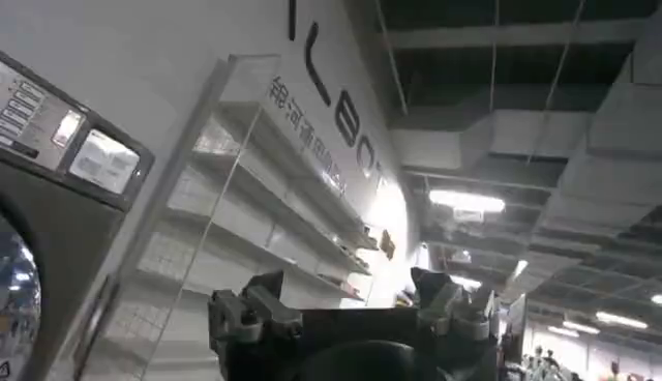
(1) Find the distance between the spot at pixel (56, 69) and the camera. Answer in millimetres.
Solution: 1218 mm
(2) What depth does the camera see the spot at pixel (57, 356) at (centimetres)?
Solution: 60.8 cm
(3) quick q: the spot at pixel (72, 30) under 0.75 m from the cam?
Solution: nope
